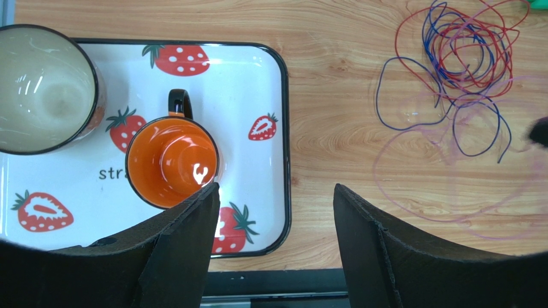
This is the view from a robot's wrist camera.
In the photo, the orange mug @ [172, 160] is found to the left of the gripper.
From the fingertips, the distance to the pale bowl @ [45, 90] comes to 32.5 centimeters.
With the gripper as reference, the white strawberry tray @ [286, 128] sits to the right.
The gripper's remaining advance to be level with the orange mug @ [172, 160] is 13.0 centimeters.
